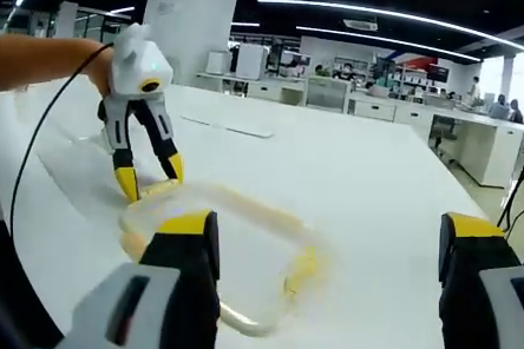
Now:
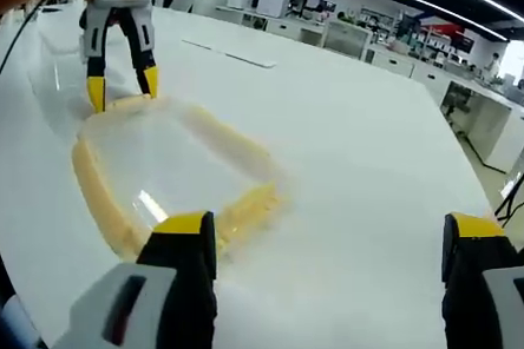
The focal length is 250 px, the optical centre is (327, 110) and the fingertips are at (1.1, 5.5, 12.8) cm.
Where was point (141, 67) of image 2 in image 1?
[164, 155]
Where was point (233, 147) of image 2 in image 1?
[268, 220]
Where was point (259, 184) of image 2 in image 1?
[298, 248]
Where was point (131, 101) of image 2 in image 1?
[161, 188]
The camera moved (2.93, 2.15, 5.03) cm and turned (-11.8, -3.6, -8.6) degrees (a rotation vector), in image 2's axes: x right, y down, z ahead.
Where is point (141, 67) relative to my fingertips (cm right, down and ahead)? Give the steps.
Same point in image 1: (164, 155)
Lens distortion: too large to triangulate
Depth by eye ≈ 22.6 cm
Right of the camera ≈ -21.6 cm
Down from the camera ≈ -5.0 cm
Offset = (right, down, depth) − fingertips = (-21.6, -5.0, 22.6) − (1.1, 5.5, 12.8) = (-22.7, -10.5, 9.8) cm
Between the fingers? no
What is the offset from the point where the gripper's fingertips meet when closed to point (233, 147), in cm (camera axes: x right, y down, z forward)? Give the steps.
Same point in image 1: (268, 220)
Lens distortion: large, but it has little effect on this depth
With the camera's turn undone = (268, 220) rotated by (11.8, 3.6, 8.6) degrees = (277, 154)
Shift in x = 277 − 233 = 44 px
Pixels from centre = 277 − 327 = -50 px
Depth = (focal length × move right − pixels from centre × move ahead) / shift = (250 × 2.93 − (-50) × 5.03) / 44 = (732.5 − (-251.5)) / 44 = 984 / 44 = 22.4 cm
Right of the camera ≈ -9.0 cm
Down from the camera ≈ 3.6 cm
Offset = (right, down, depth) − fingertips = (-9.0, 3.6, 22.4) − (1.1, 5.5, 12.8) = (-10.1, -1.9, 9.6) cm
Between the fingers? no
